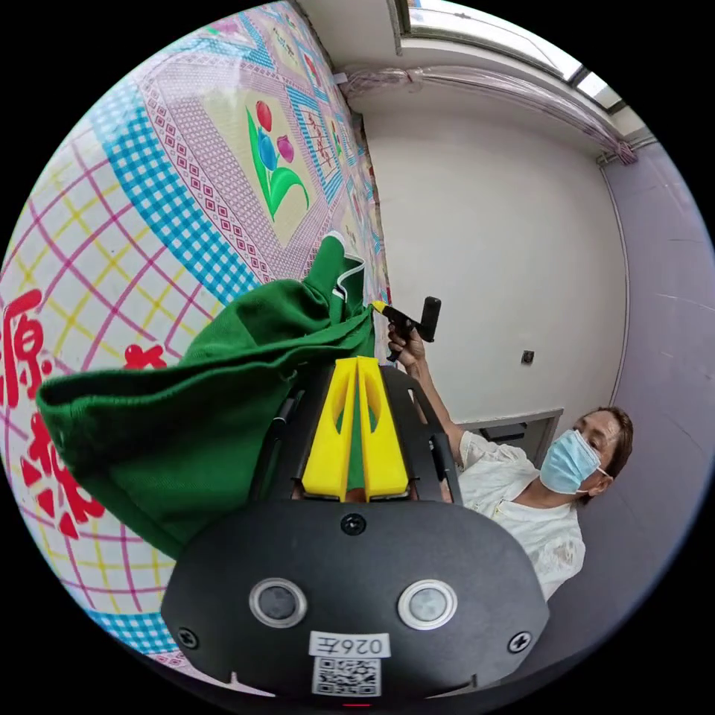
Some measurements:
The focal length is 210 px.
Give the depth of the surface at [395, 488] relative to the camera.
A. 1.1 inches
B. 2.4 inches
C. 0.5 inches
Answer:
B
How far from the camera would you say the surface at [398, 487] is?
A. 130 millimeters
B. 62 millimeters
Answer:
B
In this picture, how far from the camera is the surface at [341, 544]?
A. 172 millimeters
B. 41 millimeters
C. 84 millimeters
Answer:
B
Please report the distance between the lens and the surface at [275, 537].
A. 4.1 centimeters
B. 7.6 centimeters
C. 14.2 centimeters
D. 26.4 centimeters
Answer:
A
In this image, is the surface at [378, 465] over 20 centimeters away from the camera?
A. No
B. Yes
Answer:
A
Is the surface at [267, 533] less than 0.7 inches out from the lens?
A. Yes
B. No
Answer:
B
